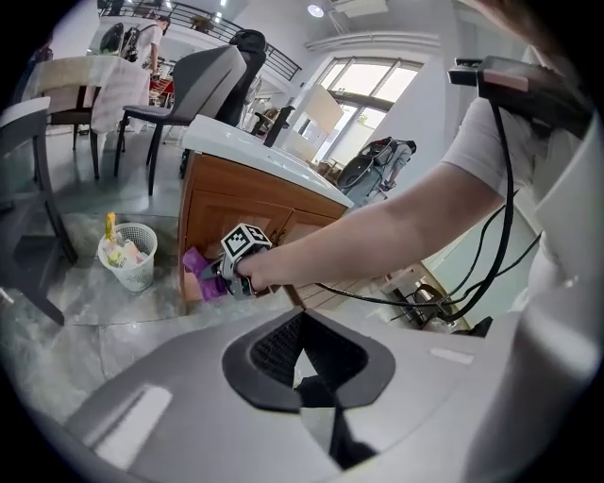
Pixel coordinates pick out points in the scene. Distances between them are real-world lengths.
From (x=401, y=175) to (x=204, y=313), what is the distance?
3.197m

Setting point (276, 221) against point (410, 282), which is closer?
point (276, 221)

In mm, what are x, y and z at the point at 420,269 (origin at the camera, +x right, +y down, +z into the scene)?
(1490, 380, 1465)

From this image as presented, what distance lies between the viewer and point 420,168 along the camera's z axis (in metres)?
1.903

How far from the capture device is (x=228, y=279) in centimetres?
28.1

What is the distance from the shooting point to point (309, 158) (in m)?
3.327

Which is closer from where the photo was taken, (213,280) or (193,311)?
(213,280)

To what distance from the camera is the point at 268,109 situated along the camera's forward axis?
13.278 feet

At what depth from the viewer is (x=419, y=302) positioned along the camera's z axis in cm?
152.8

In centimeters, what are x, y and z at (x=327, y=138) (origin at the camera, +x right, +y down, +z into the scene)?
(68.7, -266.7, 325.4)

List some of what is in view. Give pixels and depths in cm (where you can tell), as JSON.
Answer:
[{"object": "white wastebasket", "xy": [126, 255]}, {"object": "cloth", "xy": [209, 288], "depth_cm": 30.7}]

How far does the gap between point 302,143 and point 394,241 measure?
11.643 ft

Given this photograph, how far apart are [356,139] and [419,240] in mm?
3863

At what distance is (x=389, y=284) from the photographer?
1.859 meters

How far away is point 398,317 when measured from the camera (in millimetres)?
1622

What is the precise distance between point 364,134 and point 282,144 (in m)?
1.965

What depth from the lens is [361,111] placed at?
271.8 centimetres

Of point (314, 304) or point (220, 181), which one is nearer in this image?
point (220, 181)
